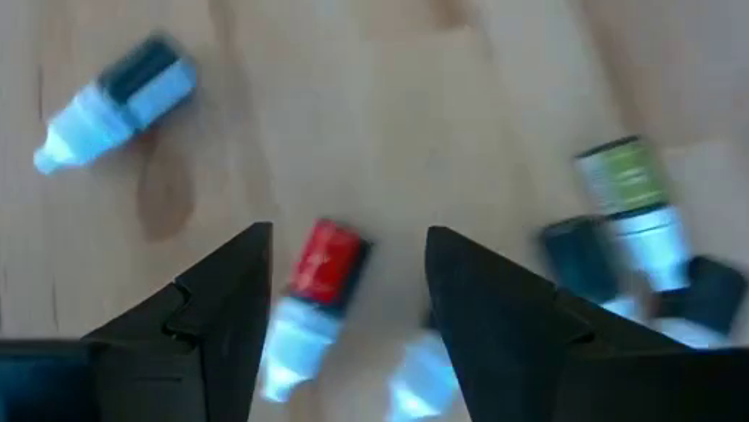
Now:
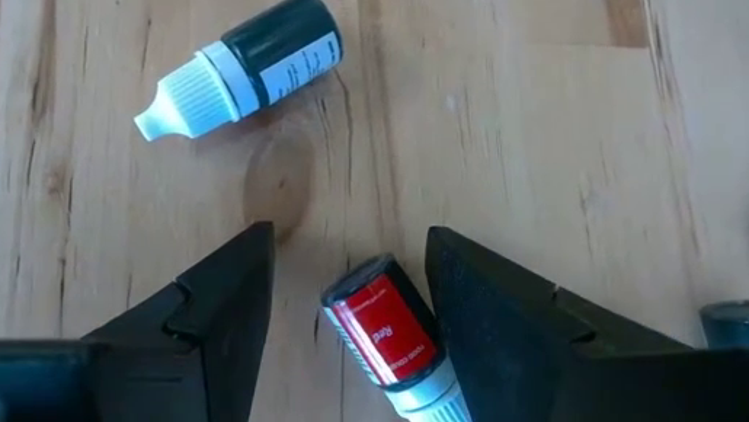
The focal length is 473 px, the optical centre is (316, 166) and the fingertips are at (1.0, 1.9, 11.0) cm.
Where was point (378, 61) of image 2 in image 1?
[239, 76]
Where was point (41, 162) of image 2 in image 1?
out of view
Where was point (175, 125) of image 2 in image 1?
[66, 158]
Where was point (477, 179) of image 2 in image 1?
[335, 158]
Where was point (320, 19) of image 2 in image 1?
[166, 55]
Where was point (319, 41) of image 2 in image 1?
[170, 73]
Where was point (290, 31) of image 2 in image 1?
[145, 69]
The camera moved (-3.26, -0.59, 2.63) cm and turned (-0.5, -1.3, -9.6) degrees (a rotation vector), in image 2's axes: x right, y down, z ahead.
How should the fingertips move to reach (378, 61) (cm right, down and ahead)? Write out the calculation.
Same point in image 1: (239, 76)
Lens distortion: small
Without the rotation = (239, 76) rotated by (0.5, 1.3, 9.6) degrees = (266, 61)
Disparity in x = 266 − 378 = -112 px
Pixels from centre = 266 − 316 = -50 px
Depth = (focal length × move right − pixels from centre × move ahead) / disparity = (473 × (-3.26) − (-50) × 2.63) / (-112) = (-1541.98 − (-131.5)) / (-112) = -1410.48 / (-112) = 12.6 cm
Right of the camera = (x − centre x) × depth / focal length = (378 − 316) × 12.6 / 473 = 1.7 cm
Down from the camera = (y − centre y) × depth / focal length = (61 − 166) × 12.6 / 473 = -2.8 cm
Offset = (right, down, depth) − fingertips = (1.7, -2.8, 12.6) − (1.0, 1.9, 11.0) = (0.7, -4.7, 1.6) cm
Would closing now pinch that exact spot? no
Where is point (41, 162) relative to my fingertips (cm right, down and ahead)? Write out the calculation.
Same point in image 1: out of view, so can't triangulate
Depth by eye ≈ 10.7 cm
Right of the camera = (x − centre x) × depth / focal length = (41 − 316) × 10.7 / 473 = -6.2 cm
Down from the camera = (y − centre y) × depth / focal length = (162 − 166) × 10.7 / 473 = -0.1 cm
Offset = (right, down, depth) − fingertips = (-6.2, -0.1, 10.7) − (1.0, 1.9, 11.0) = (-7.2, -2.0, -0.3) cm
Would closing now pinch that exact spot? no
